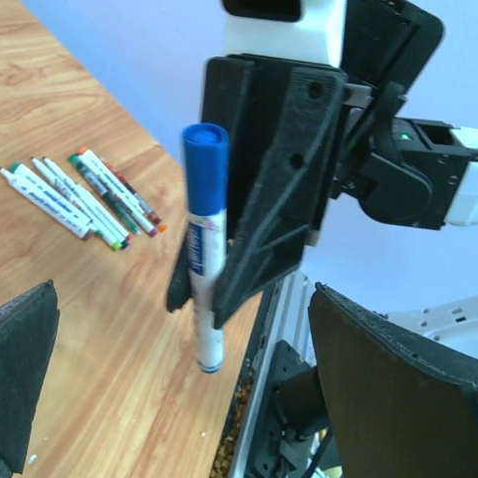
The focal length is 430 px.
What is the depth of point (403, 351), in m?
0.089
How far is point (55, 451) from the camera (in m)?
0.297
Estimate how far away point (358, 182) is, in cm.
28.5
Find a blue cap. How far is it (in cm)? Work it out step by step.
Position in the image: (206, 134)
Endpoints: (205, 123), (205, 215)
Span in the image = 215 − 123 = 92 px
Actual span ≈ 3.3 cm
Depth = focal length × actual span ÷ span in the image = 430 × 3.3 ÷ 92 = 15.4 cm
